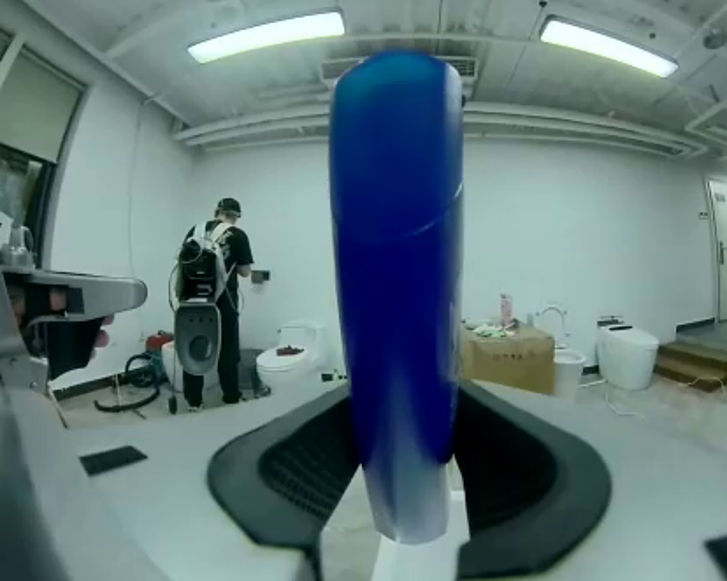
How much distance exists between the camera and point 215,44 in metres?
1.29

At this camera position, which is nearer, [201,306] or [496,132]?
[201,306]

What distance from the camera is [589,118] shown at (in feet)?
5.19

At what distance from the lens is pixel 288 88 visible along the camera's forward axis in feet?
7.08

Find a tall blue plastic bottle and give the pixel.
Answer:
[394, 276]

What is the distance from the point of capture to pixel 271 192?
8.919 feet

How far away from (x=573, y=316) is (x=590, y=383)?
68.5 cm

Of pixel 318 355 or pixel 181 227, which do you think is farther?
pixel 181 227

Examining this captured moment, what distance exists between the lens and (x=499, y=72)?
166.1 cm

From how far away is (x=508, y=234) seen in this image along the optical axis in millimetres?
2252

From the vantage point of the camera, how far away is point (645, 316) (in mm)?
1976

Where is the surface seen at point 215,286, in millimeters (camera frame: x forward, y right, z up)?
(1610, -932, 1)

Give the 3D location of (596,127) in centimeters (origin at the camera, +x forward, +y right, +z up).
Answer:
(167.0, 226.6, 155.9)

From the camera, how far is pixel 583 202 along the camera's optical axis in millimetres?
2060

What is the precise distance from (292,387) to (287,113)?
93.01 inches

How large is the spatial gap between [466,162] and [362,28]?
60.92 inches

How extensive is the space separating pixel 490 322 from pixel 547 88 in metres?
2.34
